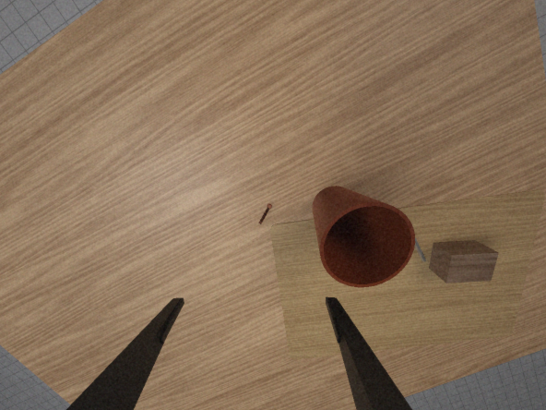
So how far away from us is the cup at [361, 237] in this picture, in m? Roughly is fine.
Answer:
0.24
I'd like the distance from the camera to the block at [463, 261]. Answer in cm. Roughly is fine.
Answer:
26
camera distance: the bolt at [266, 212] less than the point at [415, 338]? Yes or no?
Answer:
Yes.
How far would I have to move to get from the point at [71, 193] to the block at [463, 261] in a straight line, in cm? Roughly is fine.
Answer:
47
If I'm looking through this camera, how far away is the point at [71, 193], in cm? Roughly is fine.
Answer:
27
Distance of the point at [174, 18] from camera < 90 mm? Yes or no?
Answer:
No.
